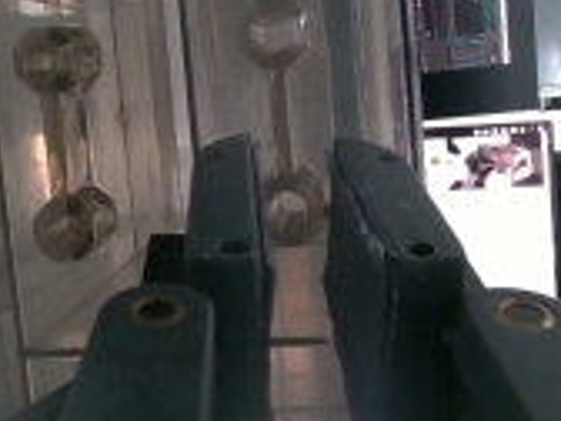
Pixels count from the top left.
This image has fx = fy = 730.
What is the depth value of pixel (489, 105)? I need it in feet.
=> 6.3 feet
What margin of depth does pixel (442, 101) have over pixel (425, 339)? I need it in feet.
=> 6.0 feet
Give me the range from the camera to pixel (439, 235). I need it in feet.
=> 0.3 feet
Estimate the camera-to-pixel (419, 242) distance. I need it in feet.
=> 0.3 feet
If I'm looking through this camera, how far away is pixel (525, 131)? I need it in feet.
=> 6.4 feet
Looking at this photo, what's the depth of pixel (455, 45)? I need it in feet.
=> 6.2 feet
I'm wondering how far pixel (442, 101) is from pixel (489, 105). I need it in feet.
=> 0.4 feet
